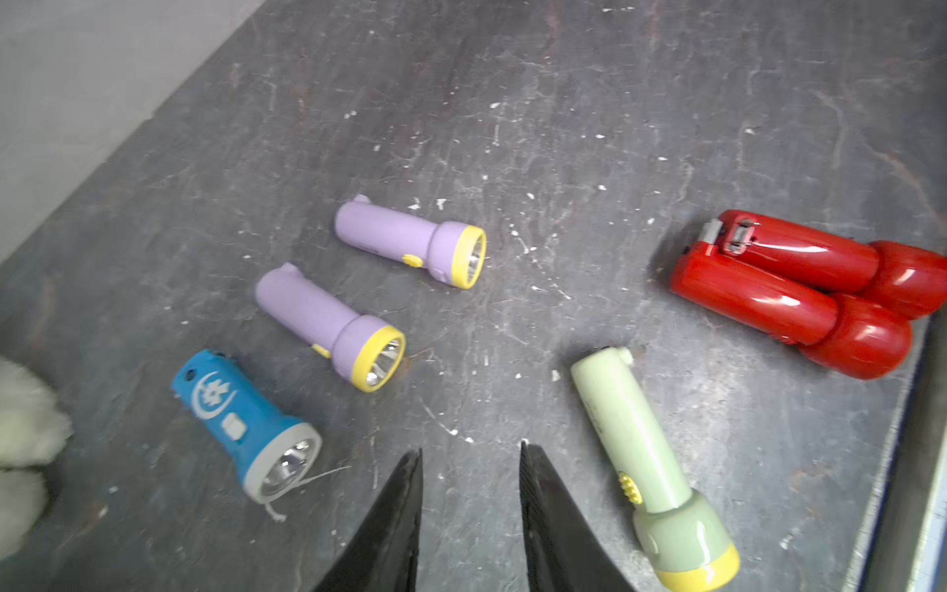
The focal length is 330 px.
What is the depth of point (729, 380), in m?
0.234
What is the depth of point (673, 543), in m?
0.180
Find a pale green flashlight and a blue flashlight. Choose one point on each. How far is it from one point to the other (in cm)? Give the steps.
Pale green flashlight: pixel (688, 545), depth ≈ 17.7 cm
Blue flashlight: pixel (271, 442), depth ≈ 21.4 cm
Difference across the image ≈ 24.8 cm
Depth difference = 21.4 − 17.7 = 3.7 cm
Straight-line distance = √(difference across the image² + depth difference²) = √(24.8² + 3.7²) = 25.1 cm
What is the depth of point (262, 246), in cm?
31.1
